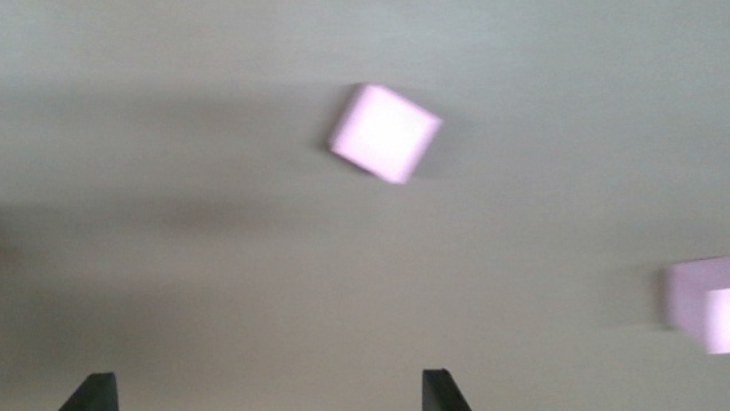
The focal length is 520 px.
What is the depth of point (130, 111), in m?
0.47
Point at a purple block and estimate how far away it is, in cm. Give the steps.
Position in the image: (698, 286)
Edges: (699, 260), (699, 340)
Span in pixels = 340 - 260 = 80 px
True span: about 7.4 cm
Distance from the camera = focal length * true span / span in pixels = 520 * 7.4 / 80 = 48.1 cm
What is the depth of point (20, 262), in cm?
50.2
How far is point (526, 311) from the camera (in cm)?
50.8
